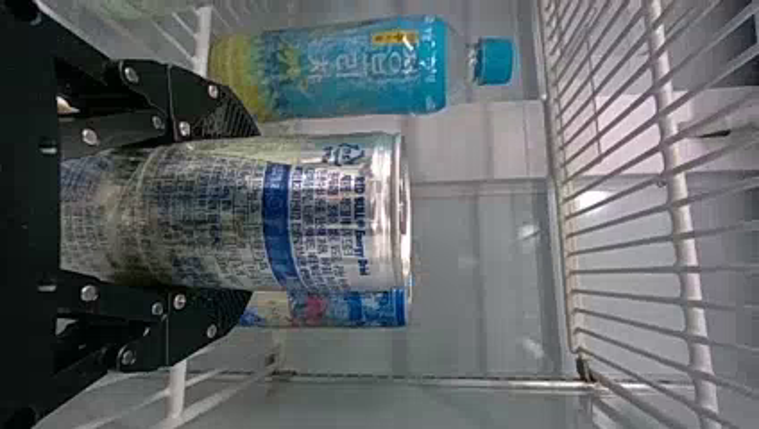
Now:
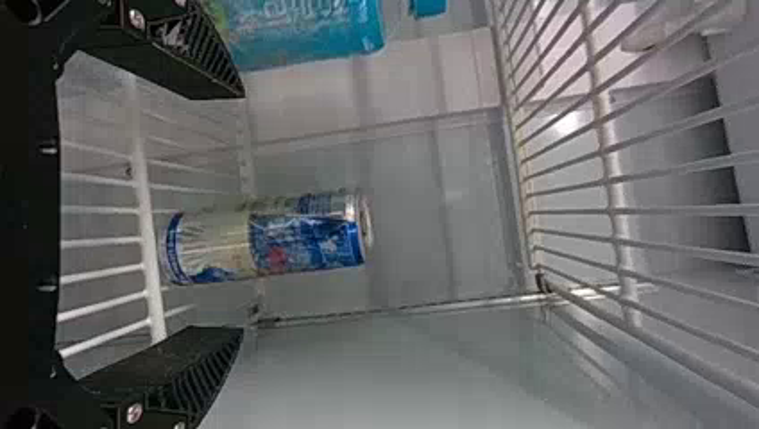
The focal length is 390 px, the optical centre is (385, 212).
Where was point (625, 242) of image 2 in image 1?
[701, 339]
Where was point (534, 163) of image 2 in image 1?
[581, 239]
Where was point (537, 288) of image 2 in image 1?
[578, 375]
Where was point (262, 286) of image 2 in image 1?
[281, 336]
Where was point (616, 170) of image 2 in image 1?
[691, 259]
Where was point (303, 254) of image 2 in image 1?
[342, 309]
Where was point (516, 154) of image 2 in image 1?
[561, 227]
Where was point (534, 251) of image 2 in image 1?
[576, 333]
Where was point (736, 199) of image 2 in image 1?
out of view
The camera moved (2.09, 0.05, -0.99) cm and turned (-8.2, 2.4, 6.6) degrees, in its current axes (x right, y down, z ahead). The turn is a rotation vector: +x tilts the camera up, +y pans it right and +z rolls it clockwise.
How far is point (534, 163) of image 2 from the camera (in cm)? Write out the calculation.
In image 1: (581, 239)
Lens distortion: small
Without the rotation = (581, 239) rotated by (8.2, -2.4, -6.6) degrees = (560, 162)
Parallax in x = 560 - 534 = 26 px
Pixels from centre = 560 - 385 = 175 px
Depth = (focal length × move right - pixels from centre × move ahead) / parallax = (390 × 2.09 - 175 × (-0.99)) / 26 = (815.1 - (-173.25)) / 26 = 988.35 / 26 = 38.0 cm
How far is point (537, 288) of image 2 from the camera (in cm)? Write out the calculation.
In image 1: (578, 375)
Lens distortion: small
Without the rotation = (578, 375) rotated by (8.2, -2.4, -6.6) degrees = (564, 290)
Parallax in x = 564 - 537 = 27 px
Pixels from centre = 564 - 385 = 179 px
Depth = (focal length × move right - pixels from centre × move ahead) / parallax = (390 × 2.09 - 179 × (-0.99)) / 27 = (815.1 - (-177.21)) / 27 = 992.31 / 27 = 36.8 cm
